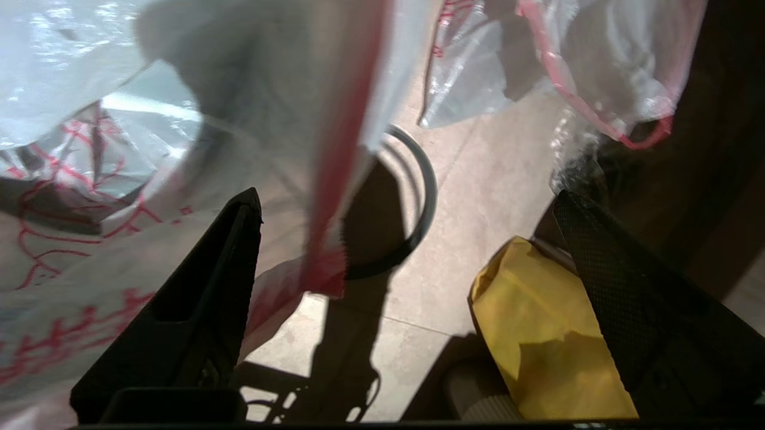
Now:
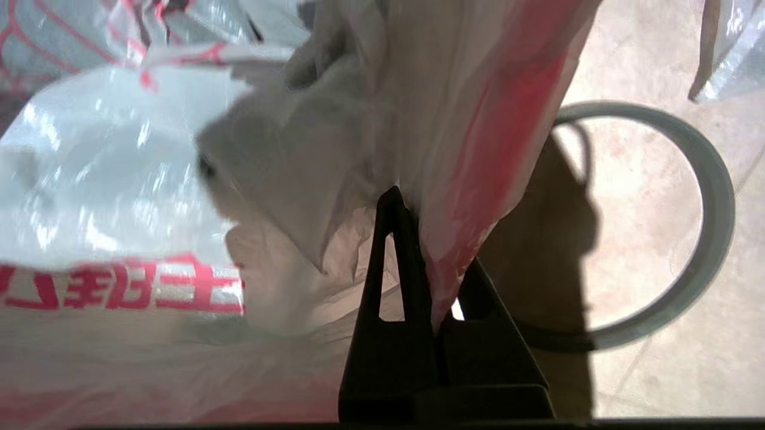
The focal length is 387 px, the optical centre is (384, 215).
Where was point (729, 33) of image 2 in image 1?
[432, 92]
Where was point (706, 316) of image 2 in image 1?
[426, 259]
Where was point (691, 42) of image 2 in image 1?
[418, 92]
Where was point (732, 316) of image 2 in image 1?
[439, 260]
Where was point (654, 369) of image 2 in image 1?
[396, 293]
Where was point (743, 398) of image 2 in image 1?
[444, 310]
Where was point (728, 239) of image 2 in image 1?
[437, 212]
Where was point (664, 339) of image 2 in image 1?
[402, 274]
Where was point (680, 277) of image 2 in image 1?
[411, 234]
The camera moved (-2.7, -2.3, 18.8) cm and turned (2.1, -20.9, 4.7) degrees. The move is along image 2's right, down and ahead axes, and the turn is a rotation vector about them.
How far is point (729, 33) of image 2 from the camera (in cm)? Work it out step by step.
In image 1: (432, 92)
Lens distortion: small
With the camera's turn undone = (432, 92) rotated by (-2.1, 20.9, -4.7) degrees = (576, 84)
Shift in x = 576 - 729 = -153 px
Pixels from centre = 576 - 384 = 192 px
Depth = (focal length * move right - pixels from centre * move ahead) / shift = (387 * (-2.7) - 192 * 18.8) / (-153) = (-1044.9 - 3609.6) / (-153) = -4654.5 / (-153) = 30.4 cm
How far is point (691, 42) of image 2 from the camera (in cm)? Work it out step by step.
In image 1: (418, 92)
Lens distortion: small
With the camera's turn undone = (418, 92) rotated by (-2.1, 20.9, -4.7) degrees = (559, 87)
Shift in x = 559 - 691 = -132 px
Pixels from centre = 559 - 384 = 175 px
Depth = (focal length * move right - pixels from centre * move ahead) / shift = (387 * (-2.7) - 175 * 18.8) / (-132) = (-1044.9 - 3290) / (-132) = -4334.9 / (-132) = 32.8 cm
